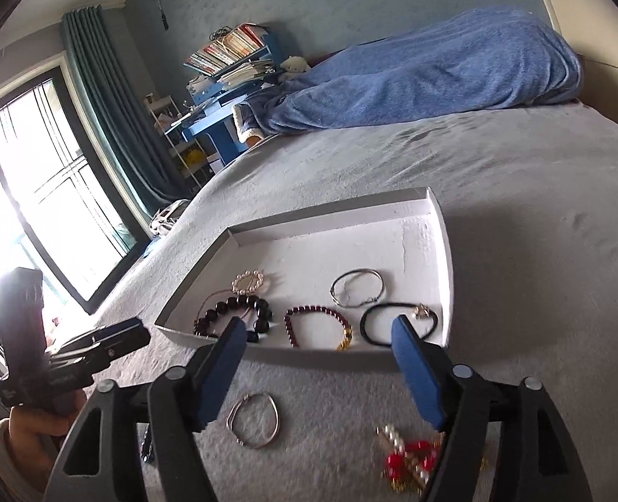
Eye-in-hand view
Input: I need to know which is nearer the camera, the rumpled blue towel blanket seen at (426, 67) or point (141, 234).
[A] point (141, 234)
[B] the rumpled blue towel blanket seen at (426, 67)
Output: [B]
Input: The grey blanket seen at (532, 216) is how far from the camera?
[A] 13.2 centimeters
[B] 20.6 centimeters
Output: [B]
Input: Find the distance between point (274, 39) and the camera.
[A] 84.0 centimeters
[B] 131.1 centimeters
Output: [B]
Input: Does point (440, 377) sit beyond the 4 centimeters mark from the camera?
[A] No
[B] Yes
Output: [B]
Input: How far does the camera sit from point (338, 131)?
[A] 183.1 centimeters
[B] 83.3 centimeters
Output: [B]
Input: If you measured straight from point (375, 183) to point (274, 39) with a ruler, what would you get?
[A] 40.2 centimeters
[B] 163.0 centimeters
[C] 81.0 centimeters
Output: [B]
